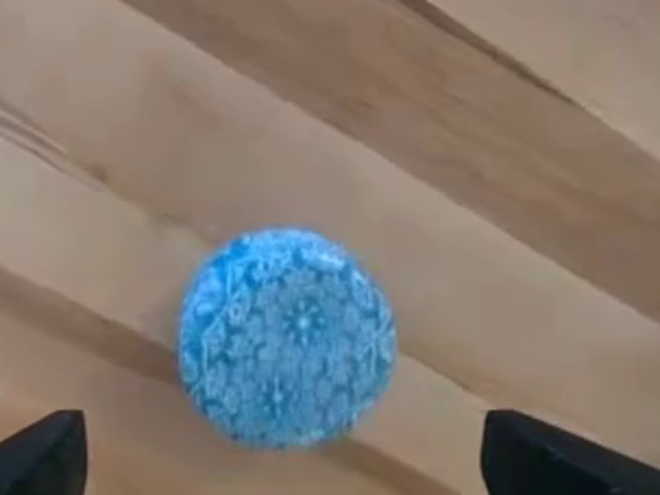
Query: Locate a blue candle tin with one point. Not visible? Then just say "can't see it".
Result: <286, 336>
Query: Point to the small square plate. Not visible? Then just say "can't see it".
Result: can't see it
